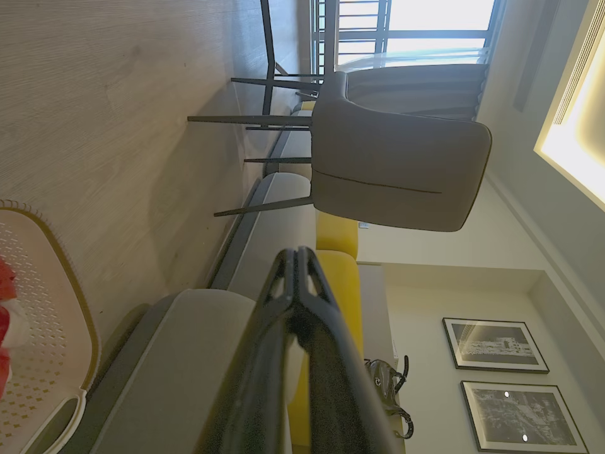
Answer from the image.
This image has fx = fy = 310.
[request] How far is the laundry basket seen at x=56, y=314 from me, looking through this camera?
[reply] 433 millimeters
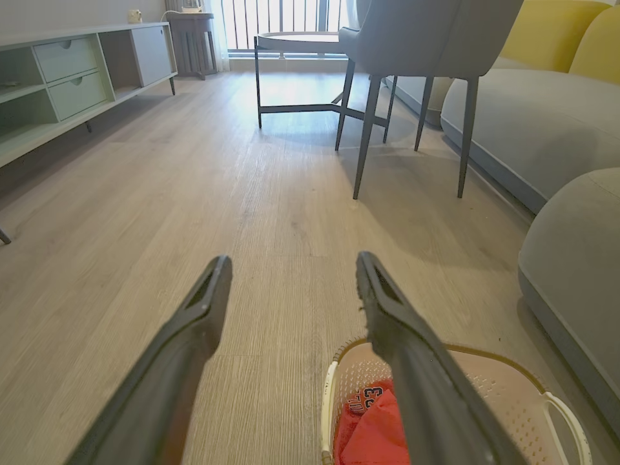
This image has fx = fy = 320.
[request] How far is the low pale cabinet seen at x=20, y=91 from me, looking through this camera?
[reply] 1146 millimeters
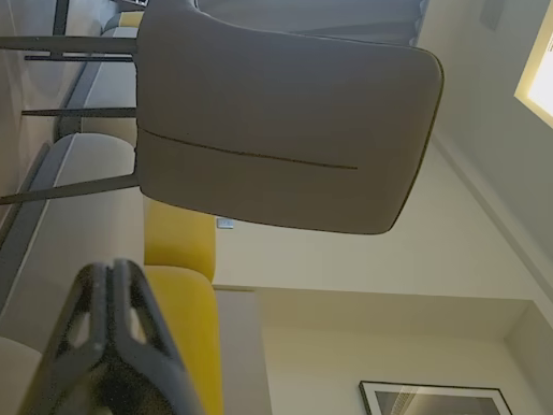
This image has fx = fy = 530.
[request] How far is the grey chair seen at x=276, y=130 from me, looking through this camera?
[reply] 1019 millimeters
